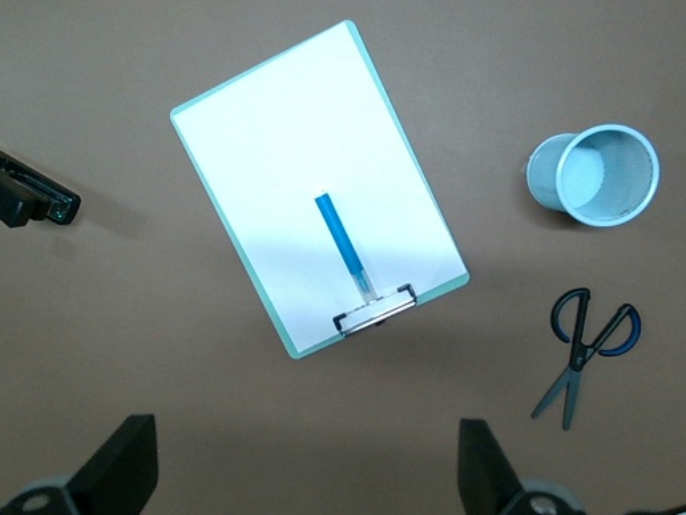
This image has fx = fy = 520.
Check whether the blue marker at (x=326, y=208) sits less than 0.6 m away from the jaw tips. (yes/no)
yes

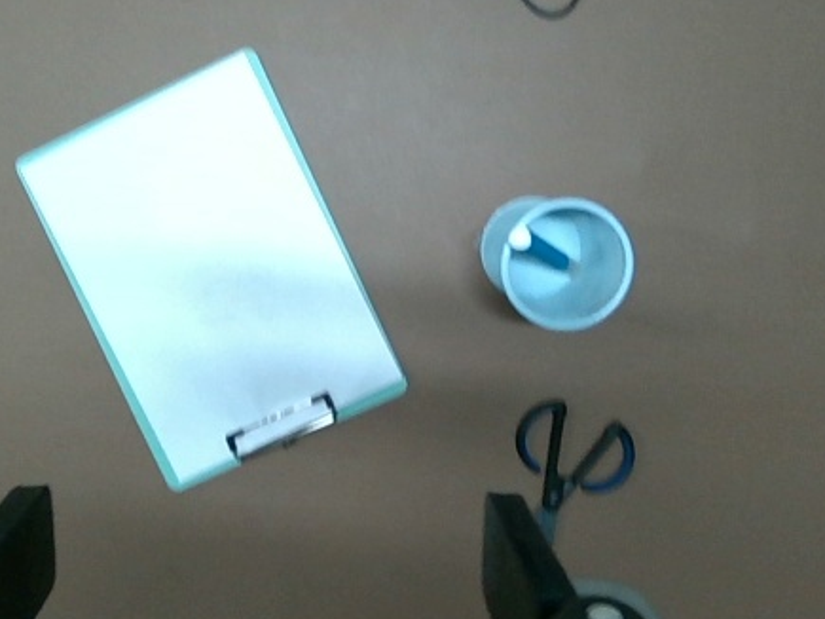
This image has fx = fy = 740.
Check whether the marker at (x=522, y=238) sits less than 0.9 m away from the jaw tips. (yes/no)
yes

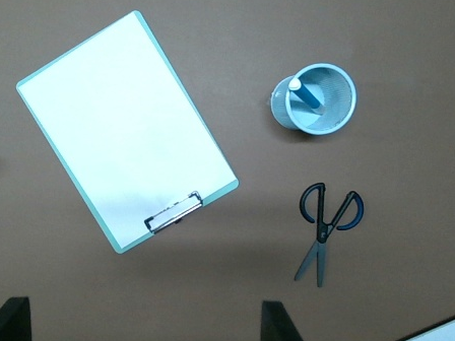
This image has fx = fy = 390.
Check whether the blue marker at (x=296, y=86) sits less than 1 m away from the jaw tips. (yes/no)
yes

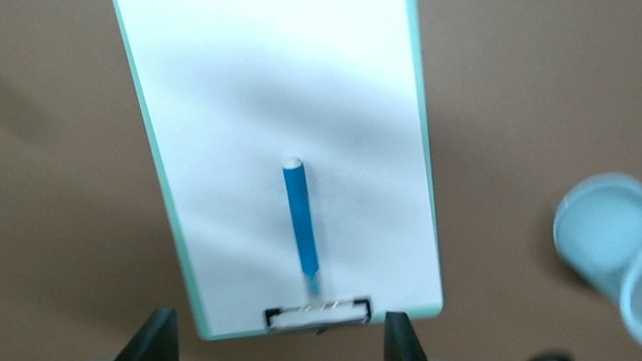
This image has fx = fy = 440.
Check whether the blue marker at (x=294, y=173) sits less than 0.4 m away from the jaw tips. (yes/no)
yes

